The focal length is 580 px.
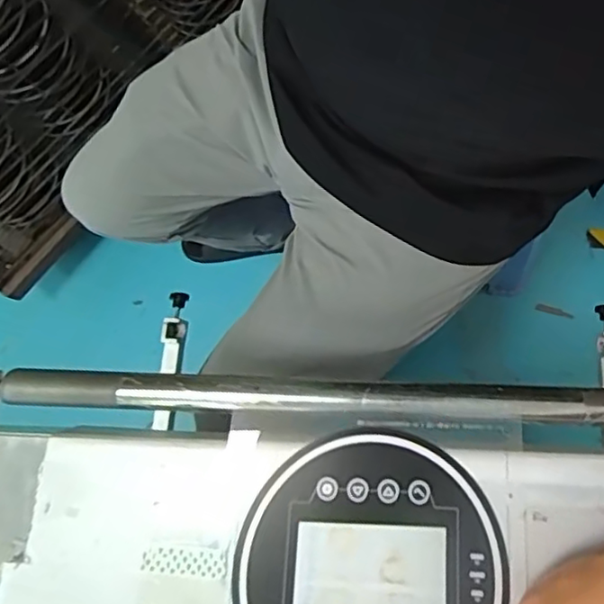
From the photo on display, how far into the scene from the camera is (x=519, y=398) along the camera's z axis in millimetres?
398

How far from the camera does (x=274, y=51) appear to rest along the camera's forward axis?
49.5 cm

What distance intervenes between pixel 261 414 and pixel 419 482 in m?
0.114

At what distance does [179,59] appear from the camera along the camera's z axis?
0.598 meters

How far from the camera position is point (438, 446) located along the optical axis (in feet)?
1.319

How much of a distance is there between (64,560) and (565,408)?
33.9 centimetres

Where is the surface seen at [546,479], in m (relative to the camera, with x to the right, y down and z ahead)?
(0.160, 0.111, 0.383)

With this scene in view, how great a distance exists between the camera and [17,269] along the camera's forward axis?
42.99 inches

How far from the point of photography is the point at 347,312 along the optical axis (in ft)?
1.694

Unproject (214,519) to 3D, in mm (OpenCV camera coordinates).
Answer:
(-51, 134, 424)

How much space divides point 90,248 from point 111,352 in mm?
211

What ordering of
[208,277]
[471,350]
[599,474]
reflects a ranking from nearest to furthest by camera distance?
[599,474] < [471,350] < [208,277]

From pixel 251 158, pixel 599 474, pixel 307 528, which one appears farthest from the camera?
pixel 251 158

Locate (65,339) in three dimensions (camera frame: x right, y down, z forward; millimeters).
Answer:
(-418, 51, 1178)

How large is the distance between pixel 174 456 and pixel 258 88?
0.320 metres

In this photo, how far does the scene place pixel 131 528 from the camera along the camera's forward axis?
43.2cm

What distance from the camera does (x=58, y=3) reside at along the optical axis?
0.785m

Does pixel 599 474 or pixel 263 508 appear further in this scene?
pixel 263 508

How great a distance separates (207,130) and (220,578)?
0.374m

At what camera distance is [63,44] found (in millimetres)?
857

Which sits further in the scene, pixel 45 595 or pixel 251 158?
pixel 251 158

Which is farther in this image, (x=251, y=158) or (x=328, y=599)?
(x=251, y=158)

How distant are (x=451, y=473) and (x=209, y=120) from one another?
0.387m
